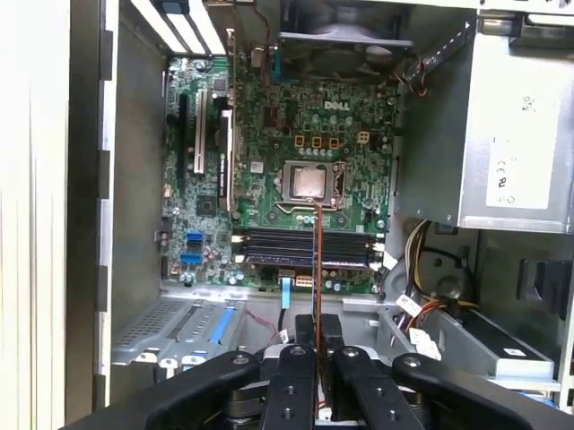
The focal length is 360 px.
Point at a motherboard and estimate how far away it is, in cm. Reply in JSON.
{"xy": [264, 148], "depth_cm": 38.0}
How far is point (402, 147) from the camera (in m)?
0.383
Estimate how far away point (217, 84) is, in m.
0.372
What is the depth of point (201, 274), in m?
0.389
